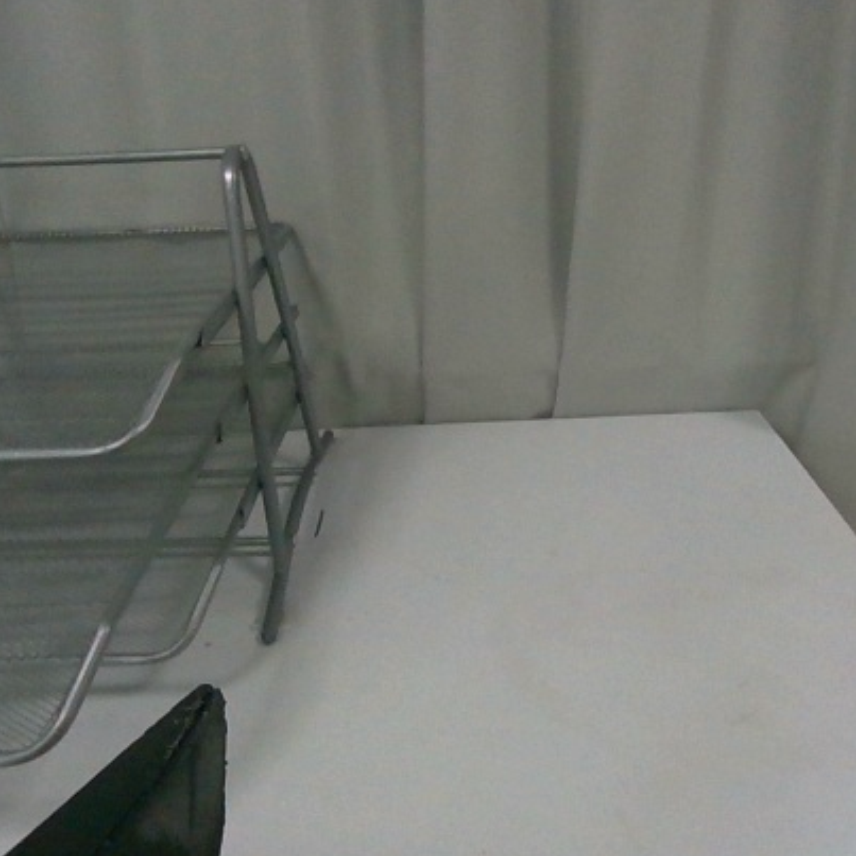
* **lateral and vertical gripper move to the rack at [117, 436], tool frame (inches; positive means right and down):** [-6.7, 3.8]
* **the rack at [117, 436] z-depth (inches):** 15.1
